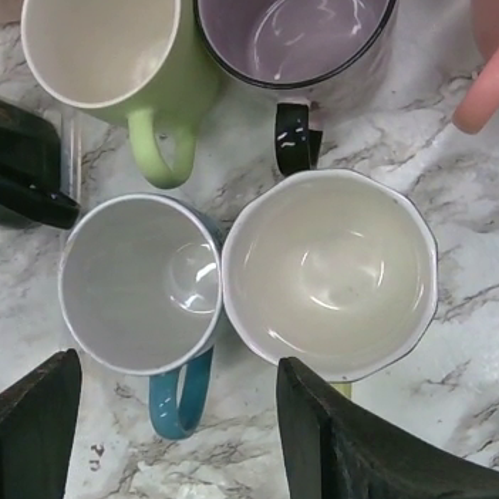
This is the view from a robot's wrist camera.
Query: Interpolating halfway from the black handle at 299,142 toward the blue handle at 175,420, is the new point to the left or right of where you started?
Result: Left
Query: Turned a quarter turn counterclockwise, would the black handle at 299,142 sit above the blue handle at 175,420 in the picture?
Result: Yes
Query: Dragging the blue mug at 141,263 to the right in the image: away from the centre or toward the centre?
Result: Toward the centre
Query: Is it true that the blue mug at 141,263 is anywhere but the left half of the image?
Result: No
